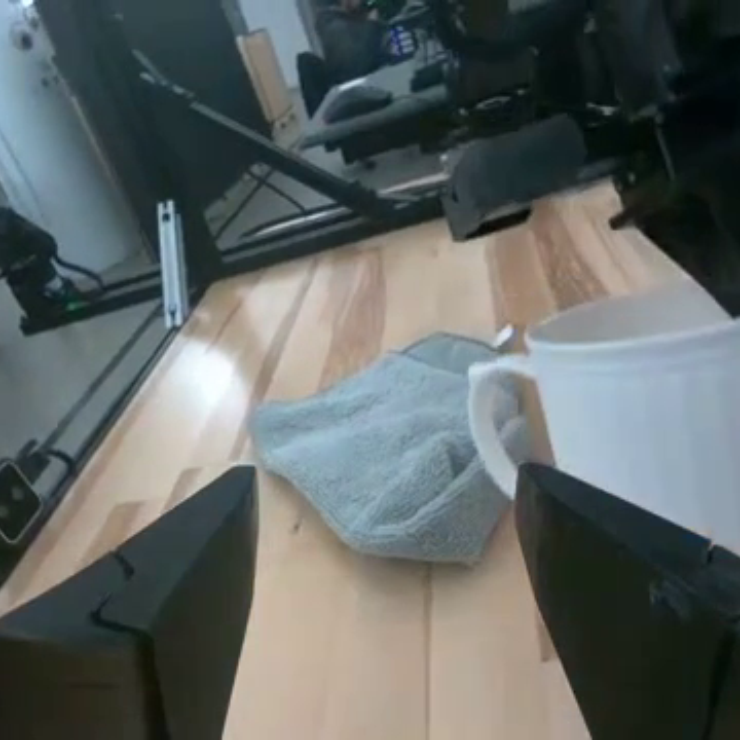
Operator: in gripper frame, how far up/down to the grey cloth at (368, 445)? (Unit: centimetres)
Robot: 11.2 centimeters down
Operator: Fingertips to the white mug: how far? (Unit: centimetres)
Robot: About 10.6 centimeters
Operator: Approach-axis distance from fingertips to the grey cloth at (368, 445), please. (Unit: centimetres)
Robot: About 24.1 centimeters
